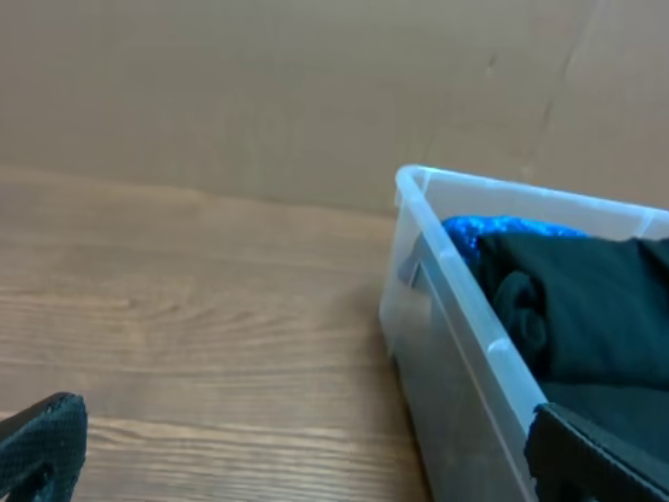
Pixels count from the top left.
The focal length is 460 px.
What is the remaining forward travel for the fingers to reach the container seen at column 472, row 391? about 10.0 cm
Left or right: where is the container relative to the jaws? right
